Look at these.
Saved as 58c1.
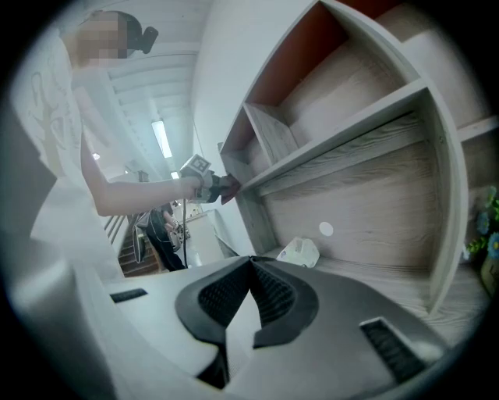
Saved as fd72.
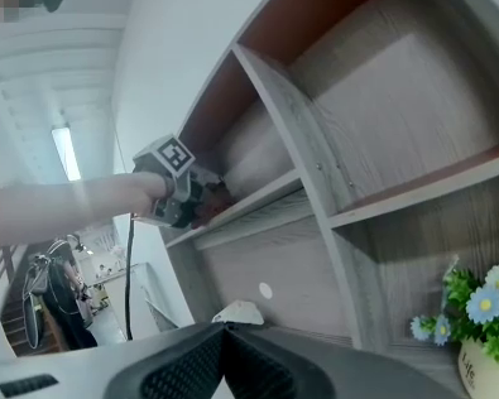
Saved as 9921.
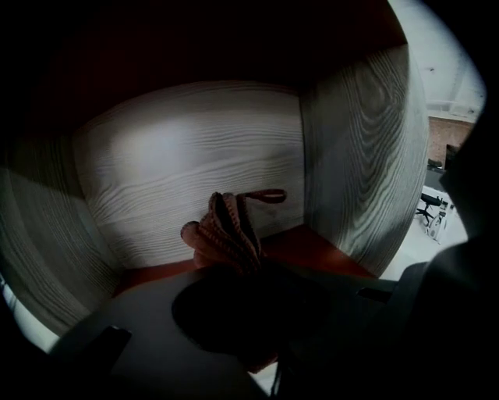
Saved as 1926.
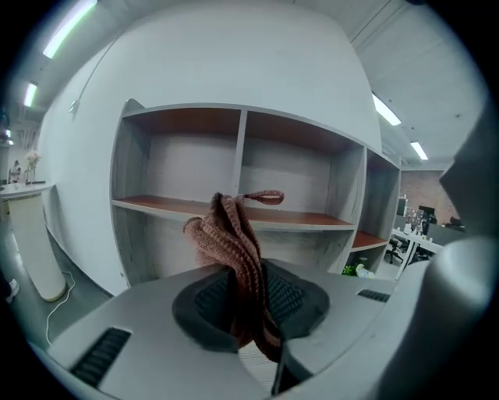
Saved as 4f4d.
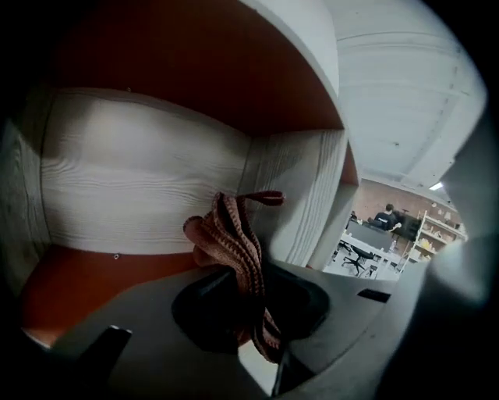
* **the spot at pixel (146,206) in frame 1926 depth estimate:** 20.2 cm
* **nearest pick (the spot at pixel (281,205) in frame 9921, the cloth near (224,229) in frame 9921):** the cloth near (224,229) in frame 9921
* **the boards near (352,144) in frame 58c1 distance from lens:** 19.6 cm
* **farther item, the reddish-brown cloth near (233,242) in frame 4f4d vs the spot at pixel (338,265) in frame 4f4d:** the spot at pixel (338,265) in frame 4f4d
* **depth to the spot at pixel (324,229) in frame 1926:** 23.1 cm
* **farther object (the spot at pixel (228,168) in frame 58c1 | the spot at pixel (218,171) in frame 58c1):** the spot at pixel (218,171) in frame 58c1
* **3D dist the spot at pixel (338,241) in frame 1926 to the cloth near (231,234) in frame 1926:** 35.3 cm
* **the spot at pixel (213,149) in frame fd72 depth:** 54.6 cm
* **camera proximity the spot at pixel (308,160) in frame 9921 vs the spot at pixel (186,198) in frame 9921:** the spot at pixel (186,198) in frame 9921
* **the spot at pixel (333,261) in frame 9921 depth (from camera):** 11.1 cm
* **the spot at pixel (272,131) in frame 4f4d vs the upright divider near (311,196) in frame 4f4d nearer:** the upright divider near (311,196) in frame 4f4d
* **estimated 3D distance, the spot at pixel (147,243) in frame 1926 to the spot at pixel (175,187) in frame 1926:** 23.1 cm
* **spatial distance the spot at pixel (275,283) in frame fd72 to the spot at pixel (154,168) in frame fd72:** 39.6 cm
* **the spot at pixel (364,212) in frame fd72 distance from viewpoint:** 17.9 cm
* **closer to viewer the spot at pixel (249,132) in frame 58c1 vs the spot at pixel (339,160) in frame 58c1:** the spot at pixel (339,160) in frame 58c1
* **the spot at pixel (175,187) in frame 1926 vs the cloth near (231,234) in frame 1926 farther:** the spot at pixel (175,187) in frame 1926
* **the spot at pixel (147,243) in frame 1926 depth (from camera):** 31.7 cm
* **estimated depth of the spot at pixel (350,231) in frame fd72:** 23.9 cm
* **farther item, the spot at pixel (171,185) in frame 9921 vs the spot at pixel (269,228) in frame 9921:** the spot at pixel (269,228) in frame 9921
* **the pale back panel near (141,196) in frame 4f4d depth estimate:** 11.5 cm
